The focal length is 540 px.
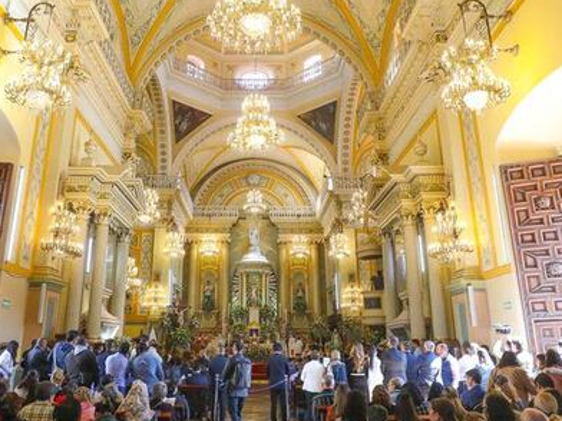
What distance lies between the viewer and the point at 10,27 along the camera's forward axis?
7406mm

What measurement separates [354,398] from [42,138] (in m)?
6.53

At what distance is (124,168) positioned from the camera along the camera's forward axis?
11.2 metres

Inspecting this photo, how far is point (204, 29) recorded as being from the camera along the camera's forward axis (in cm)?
1470

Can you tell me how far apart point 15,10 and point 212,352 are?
9007 mm

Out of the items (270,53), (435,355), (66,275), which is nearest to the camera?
(435,355)

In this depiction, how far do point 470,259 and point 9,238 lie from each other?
689cm

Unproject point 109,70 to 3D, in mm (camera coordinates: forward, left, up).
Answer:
(10973, 3653, 2974)

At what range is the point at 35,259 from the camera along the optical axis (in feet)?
26.9

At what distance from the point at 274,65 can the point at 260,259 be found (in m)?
9.35

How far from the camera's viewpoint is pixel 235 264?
25.7 m

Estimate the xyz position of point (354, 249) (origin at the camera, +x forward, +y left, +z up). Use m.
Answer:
(19.71, -2.59, -1.36)

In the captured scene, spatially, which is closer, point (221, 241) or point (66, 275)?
point (66, 275)

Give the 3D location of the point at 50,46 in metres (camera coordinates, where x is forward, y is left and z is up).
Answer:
(6.82, 3.08, 2.19)

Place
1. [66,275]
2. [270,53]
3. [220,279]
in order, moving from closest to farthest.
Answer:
1. [66,275]
2. [270,53]
3. [220,279]

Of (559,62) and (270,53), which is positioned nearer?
(559,62)

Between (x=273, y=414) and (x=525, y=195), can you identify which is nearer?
(x=525, y=195)

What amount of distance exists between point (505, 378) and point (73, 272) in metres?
7.19

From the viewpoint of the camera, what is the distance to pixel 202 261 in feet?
84.0

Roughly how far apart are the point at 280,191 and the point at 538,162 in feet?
66.9

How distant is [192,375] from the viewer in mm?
9263

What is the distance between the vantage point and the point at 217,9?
27.0ft

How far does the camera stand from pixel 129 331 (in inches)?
690
